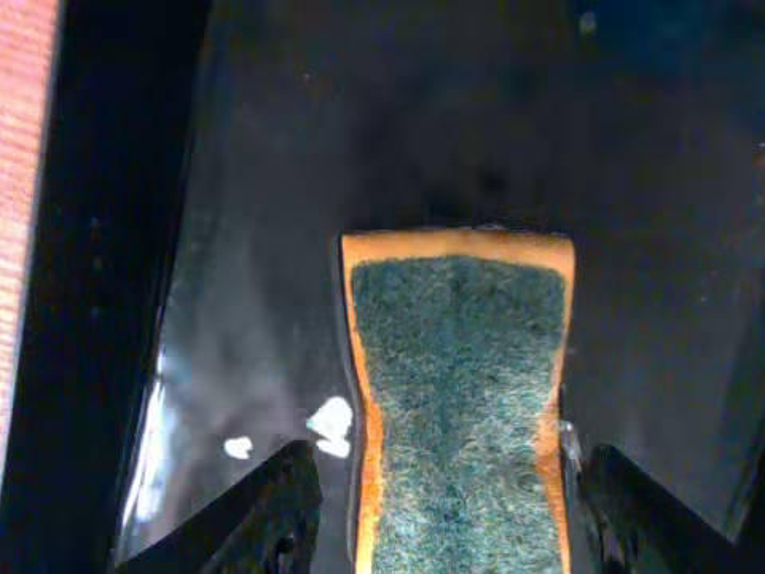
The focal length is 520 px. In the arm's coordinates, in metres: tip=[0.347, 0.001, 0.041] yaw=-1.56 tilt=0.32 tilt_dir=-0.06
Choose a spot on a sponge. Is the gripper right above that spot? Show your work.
Sponge: at (461, 383)
Where the gripper would land: (445, 433)
Offset right in the picture ~ 0.003 m
Offset up in the picture ~ 0.011 m
Picture right, in the arm's axes = (cos(yaw), sin(yaw)) = (cos(-1.56), sin(-1.56)) = (0.011, -1.000)
Picture up, in the arm's axes = (-sin(yaw), cos(yaw)) = (1.000, 0.011)
Move = offset right * picture right + offset up * picture up = 0.003 * (0.011, -1.000) + 0.011 * (1.000, 0.011) = (0.011, -0.003) m
Target = tip + move = (0.347, 0.001) + (0.011, -0.003) = (0.358, -0.002) m
Length of the move = sqrt(0.011**2 + (-0.003)**2) = 0.011 m
Lined up (within 0.02 m)? 0.011 < 0.02, so yes
